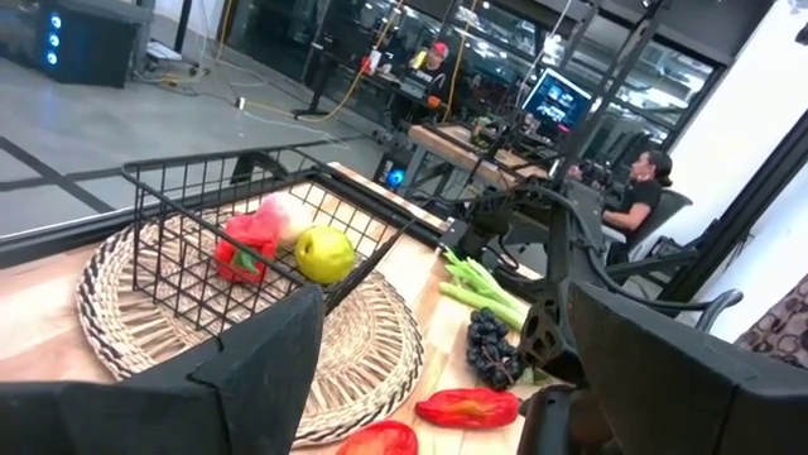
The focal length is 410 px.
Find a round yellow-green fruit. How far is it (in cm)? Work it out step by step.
Location: (323, 248)
Opposite edges: (296, 254), (355, 254)
Size in the image = 355 - 296 = 59 px
Real size ≈ 7.5 cm
Depth = focal length * real size / size in the image = 410 * 7.5 / 59 = 52.1 cm
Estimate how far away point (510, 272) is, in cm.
83.8
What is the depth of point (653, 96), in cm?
437.1
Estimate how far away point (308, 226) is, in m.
0.549
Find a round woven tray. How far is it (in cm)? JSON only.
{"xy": [371, 349], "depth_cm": 47.8}
